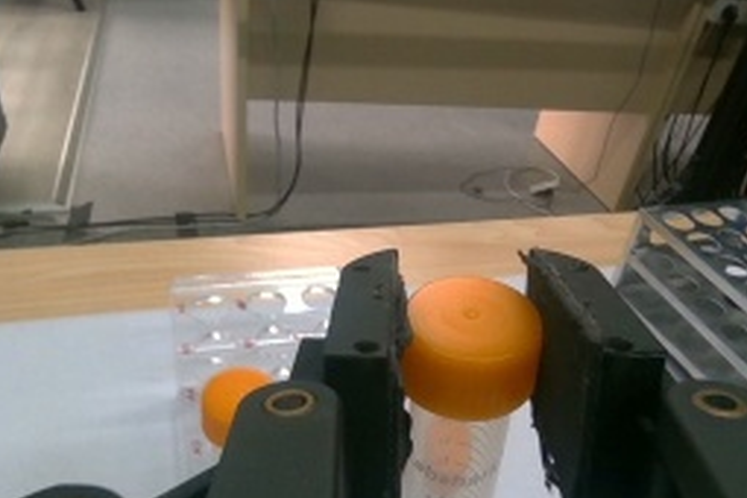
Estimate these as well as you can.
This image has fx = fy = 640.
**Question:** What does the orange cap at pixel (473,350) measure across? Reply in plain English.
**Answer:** 1.9 cm

